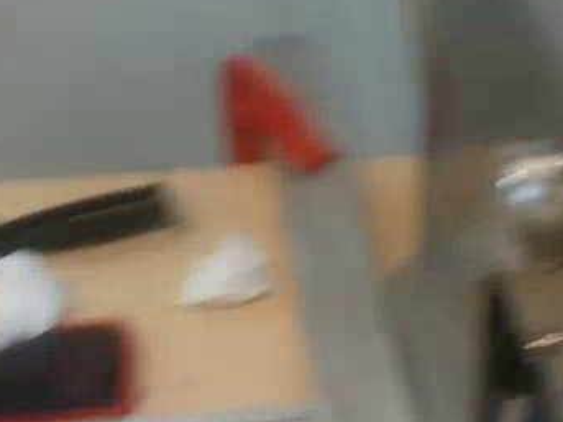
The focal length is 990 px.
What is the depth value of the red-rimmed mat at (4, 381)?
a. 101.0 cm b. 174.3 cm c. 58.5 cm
c
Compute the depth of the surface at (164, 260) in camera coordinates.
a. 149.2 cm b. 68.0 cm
b
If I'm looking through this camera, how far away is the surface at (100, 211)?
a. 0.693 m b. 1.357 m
a
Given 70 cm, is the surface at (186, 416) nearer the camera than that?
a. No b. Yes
b
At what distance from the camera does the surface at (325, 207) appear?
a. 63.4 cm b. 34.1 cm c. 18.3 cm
a
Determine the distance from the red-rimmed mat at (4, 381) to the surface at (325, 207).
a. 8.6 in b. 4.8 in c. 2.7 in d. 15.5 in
a
